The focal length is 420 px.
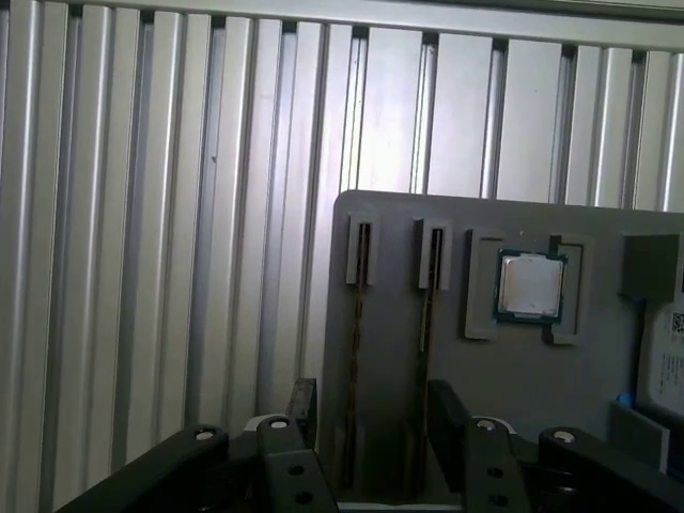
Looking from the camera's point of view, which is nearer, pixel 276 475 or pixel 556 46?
pixel 276 475

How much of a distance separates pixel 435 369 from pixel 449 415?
11.3 centimetres

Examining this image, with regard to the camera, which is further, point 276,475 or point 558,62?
point 558,62

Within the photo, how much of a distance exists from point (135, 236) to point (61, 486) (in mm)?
150

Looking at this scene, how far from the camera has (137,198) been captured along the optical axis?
0.237m

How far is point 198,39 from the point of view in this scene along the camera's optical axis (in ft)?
0.766

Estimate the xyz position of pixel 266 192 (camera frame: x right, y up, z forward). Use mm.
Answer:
(-42, 38, 235)

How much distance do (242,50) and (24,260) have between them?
0.558 ft

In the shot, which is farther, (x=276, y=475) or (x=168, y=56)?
(x=168, y=56)

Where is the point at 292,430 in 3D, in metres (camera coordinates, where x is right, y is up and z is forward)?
(-0.012, -0.042, 0.104)

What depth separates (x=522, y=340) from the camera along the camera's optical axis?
0.757 ft

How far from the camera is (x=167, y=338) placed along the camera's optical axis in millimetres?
237

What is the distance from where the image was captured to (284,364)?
0.779 feet

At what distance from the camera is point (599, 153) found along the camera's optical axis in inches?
9.25

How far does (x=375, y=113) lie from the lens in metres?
0.234

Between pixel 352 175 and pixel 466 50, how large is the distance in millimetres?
95

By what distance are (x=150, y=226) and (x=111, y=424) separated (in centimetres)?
11.5

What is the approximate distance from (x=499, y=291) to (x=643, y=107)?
135 millimetres

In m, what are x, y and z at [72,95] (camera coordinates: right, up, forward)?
(-0.152, 0.093, 0.235)

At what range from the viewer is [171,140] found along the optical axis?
235 millimetres

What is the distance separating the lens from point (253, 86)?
235 millimetres
